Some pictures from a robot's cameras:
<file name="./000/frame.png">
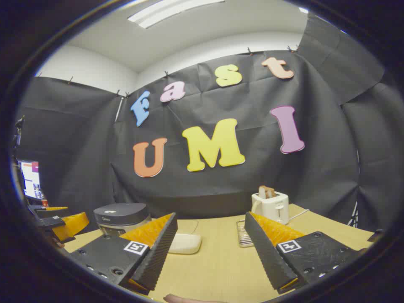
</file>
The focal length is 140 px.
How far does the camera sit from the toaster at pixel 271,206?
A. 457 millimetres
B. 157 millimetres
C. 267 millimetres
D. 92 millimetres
A. 457 millimetres
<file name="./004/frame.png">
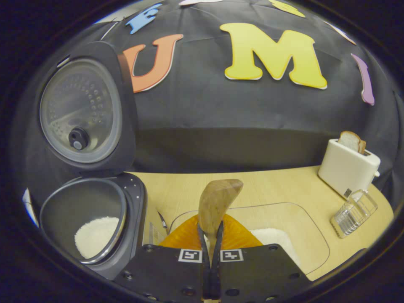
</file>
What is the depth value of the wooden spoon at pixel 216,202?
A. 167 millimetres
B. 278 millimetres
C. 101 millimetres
C. 101 millimetres
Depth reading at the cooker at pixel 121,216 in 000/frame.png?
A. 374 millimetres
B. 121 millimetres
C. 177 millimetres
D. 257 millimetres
A. 374 millimetres
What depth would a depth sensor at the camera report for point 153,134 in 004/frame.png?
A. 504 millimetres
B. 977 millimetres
A. 504 millimetres
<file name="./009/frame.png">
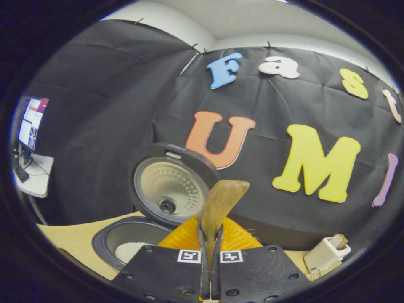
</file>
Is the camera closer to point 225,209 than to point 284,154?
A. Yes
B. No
A. Yes
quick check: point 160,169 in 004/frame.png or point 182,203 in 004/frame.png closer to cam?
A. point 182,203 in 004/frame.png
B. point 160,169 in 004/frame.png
A. point 182,203 in 004/frame.png
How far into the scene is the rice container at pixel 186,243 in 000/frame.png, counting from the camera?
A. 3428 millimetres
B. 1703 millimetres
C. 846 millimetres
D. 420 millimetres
D. 420 millimetres
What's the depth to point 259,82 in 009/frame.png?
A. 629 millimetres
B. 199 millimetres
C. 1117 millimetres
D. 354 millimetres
A. 629 millimetres
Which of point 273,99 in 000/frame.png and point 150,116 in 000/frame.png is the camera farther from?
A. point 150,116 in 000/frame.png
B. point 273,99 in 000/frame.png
A. point 150,116 in 000/frame.png
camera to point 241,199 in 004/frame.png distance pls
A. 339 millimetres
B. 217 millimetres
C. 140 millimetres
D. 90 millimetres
A. 339 millimetres
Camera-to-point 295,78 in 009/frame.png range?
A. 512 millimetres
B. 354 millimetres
A. 512 millimetres
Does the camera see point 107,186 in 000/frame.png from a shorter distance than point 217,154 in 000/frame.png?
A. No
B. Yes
A. No
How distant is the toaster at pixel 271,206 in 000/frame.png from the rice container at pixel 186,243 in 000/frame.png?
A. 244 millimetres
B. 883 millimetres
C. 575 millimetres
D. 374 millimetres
D. 374 millimetres
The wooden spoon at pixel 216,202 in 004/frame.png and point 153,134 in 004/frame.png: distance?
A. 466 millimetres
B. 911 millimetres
A. 466 millimetres
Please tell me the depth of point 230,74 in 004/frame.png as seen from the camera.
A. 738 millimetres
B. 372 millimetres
B. 372 millimetres
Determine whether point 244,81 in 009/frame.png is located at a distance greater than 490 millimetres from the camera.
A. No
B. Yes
B. Yes
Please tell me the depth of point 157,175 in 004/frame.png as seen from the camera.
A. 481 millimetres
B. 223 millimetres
A. 481 millimetres
